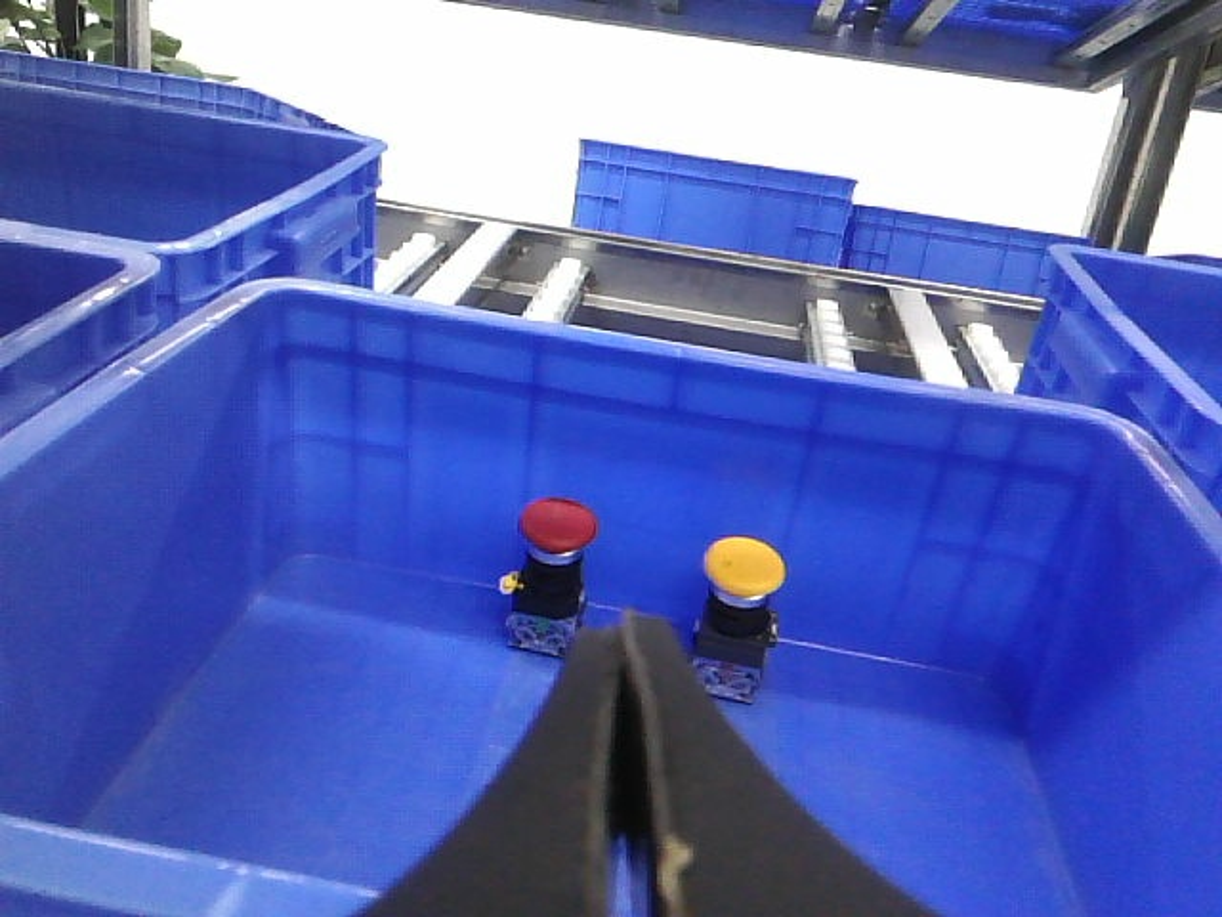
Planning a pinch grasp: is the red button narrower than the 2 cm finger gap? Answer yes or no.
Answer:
No.
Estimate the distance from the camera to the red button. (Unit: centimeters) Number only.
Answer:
43.3
